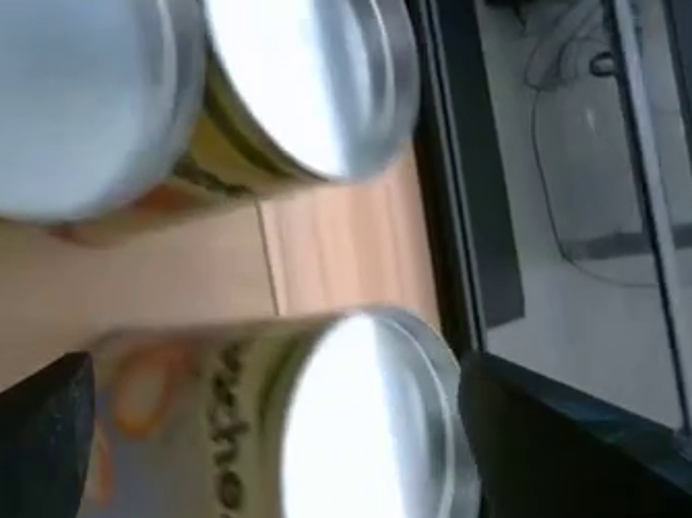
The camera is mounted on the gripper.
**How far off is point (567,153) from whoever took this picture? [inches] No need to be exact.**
114in

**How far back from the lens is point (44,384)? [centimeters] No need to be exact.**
8cm

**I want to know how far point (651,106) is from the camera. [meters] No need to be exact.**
2.88m

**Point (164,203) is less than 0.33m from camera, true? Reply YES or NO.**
YES

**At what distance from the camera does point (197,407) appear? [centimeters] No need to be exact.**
14cm

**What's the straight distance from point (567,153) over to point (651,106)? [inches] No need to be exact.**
14in

